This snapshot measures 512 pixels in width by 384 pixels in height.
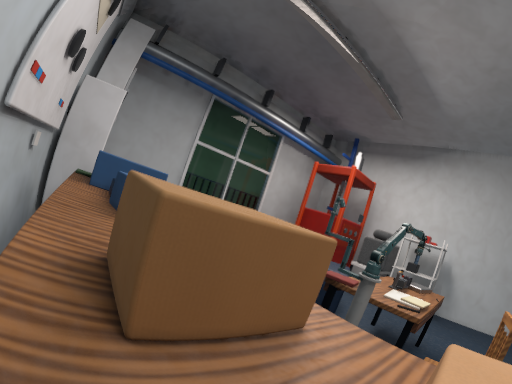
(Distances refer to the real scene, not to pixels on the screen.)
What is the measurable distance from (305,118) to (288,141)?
78.4 centimetres

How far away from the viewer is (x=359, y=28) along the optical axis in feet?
9.112

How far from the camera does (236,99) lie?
498.0cm

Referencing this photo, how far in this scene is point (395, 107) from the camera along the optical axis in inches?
162.21

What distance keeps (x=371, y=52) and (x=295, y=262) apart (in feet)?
12.878

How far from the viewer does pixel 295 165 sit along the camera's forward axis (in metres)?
6.863

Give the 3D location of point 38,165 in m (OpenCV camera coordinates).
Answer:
(-2.339, -0.285, 1.930)

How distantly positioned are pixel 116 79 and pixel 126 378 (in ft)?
12.957

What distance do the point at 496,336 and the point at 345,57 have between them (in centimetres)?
386.6

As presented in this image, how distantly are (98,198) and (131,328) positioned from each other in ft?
4.393

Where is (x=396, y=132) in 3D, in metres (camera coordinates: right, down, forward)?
(3.551, -1.504, 5.448)

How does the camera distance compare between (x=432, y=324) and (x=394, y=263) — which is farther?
(x=394, y=263)

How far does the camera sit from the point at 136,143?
430.5cm

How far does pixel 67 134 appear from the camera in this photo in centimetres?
226.7

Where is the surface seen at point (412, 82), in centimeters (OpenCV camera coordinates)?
(269.7, -188.7, 338.7)

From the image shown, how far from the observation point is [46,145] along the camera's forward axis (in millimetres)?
2035

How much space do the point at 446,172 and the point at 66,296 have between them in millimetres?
6755

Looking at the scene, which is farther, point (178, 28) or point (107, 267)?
point (178, 28)

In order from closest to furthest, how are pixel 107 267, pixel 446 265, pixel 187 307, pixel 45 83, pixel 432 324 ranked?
1. pixel 187 307
2. pixel 107 267
3. pixel 45 83
4. pixel 432 324
5. pixel 446 265

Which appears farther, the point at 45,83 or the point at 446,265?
the point at 446,265

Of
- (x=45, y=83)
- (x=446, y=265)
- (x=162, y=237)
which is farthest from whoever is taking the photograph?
(x=446, y=265)

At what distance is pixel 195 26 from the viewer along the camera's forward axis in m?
3.901

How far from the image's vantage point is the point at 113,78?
3.045 metres
